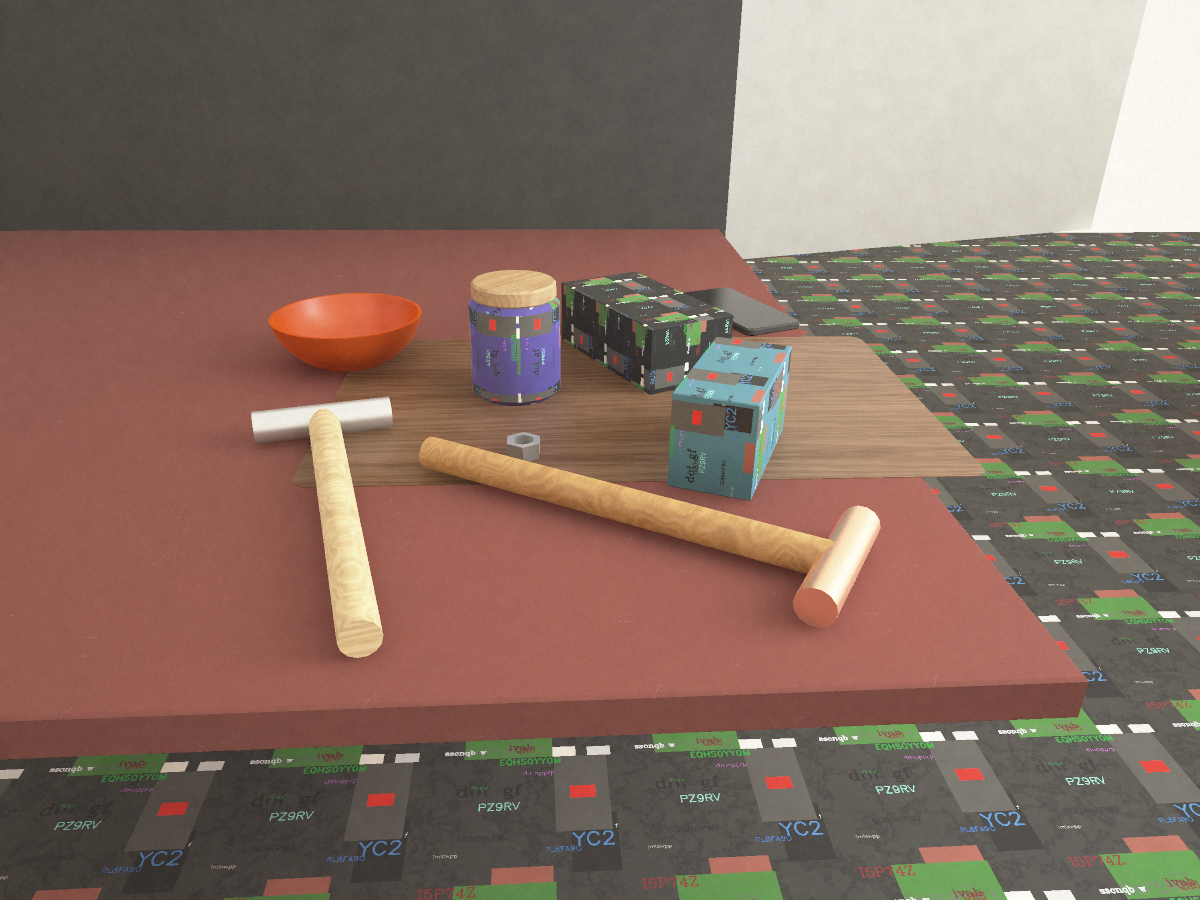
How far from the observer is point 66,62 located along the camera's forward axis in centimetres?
131.6

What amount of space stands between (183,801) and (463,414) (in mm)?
1108

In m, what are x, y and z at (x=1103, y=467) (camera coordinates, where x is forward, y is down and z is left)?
(2.684, 0.051, -1.474)

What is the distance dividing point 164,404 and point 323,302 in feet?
0.669

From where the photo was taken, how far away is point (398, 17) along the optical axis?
1320 mm

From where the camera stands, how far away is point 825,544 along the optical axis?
57.6 centimetres

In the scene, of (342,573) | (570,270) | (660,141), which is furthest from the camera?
(660,141)

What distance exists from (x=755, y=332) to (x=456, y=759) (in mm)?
1006

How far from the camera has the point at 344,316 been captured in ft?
3.176

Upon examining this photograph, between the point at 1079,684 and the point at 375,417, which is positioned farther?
the point at 375,417

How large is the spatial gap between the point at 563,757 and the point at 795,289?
10.288 ft

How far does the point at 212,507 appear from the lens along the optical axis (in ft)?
2.163

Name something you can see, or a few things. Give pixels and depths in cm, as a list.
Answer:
- phone [747, 311]: 106.7 cm
- box [728, 417]: 65.4 cm

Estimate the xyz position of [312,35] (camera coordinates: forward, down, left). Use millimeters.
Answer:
(1323, -598, 415)

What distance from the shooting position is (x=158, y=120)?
4.457 feet

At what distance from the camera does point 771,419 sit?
2.330ft

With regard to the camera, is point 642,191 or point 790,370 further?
point 642,191

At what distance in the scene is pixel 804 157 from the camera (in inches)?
184.29
